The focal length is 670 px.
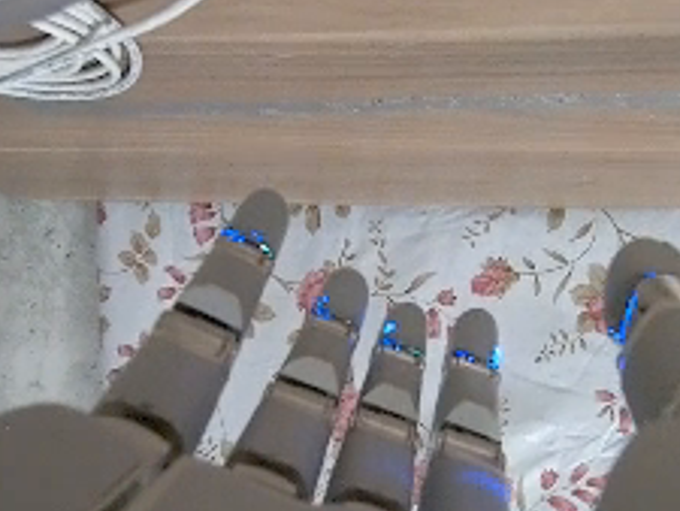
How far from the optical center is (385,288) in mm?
691

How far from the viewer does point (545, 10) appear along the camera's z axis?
0.296 meters

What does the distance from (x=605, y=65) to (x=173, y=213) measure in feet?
1.733

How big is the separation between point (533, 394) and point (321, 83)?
0.378 metres

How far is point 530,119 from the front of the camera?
1.374ft

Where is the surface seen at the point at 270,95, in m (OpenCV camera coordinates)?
(-0.039, -0.084, 0.417)

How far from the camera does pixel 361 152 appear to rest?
0.516 meters

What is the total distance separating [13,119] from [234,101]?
0.176 m

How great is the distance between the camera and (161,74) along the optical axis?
1.317 feet

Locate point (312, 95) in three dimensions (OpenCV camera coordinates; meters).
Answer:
(-0.014, -0.083, 0.410)

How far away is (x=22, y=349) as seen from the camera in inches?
30.71

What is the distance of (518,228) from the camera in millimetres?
656

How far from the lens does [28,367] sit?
31.00 inches

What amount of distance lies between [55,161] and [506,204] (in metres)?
0.396

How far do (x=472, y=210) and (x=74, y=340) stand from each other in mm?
467

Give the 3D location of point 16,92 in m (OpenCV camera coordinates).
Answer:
(-0.186, -0.084, 0.428)

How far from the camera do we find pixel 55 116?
490 millimetres
